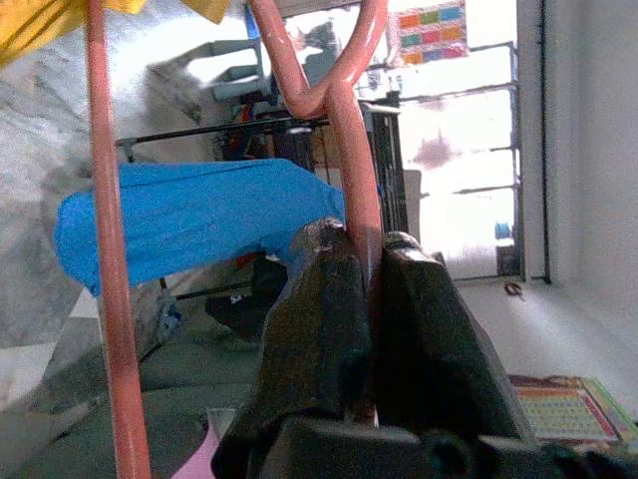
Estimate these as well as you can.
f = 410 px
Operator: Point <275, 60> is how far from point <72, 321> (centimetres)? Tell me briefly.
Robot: The distance separating point <72, 321> and point <275, 60> is roughly 116.4 cm.
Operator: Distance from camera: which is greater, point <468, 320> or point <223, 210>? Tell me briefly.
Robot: Between point <468, 320> and point <223, 210>, the object deeper in the scene is point <223, 210>.
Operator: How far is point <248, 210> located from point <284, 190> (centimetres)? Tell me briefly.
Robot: Measured point to point, point <248, 210> and point <284, 190> are 8.6 cm apart.
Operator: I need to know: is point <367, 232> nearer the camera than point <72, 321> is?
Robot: yes
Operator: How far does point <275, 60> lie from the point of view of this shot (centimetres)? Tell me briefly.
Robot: Looking through the camera, point <275, 60> is about 9.6 cm away.
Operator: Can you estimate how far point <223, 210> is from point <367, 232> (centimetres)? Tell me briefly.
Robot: Straight-line distance, point <367, 232> to point <223, 210>: 78.4 cm.
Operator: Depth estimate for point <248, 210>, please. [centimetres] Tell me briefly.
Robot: The z-distance from the camera to point <248, 210> is 84.2 cm.
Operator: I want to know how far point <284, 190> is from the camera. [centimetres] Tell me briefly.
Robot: The distance from the camera to point <284, 190> is 83.1 cm.
